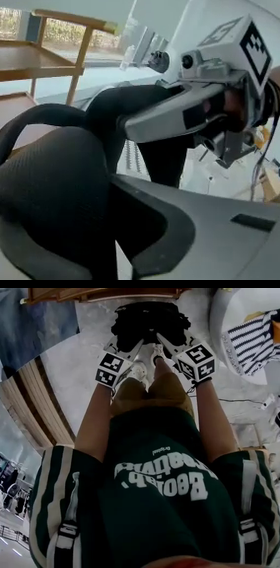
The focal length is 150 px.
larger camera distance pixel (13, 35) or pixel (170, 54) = pixel (170, 54)
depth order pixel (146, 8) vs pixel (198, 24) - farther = pixel (198, 24)
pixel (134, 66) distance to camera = 7.1 ft
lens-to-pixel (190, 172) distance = 5.3 ft
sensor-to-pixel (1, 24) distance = 1.2 ft
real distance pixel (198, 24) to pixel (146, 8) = 9.6 ft
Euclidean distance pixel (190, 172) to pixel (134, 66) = 5.5 ft
